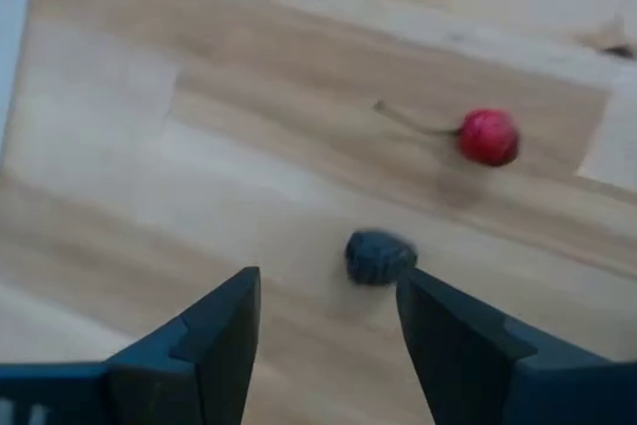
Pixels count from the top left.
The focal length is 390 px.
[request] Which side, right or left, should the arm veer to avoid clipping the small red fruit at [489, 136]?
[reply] left
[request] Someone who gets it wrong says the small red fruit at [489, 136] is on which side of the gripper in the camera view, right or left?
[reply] left
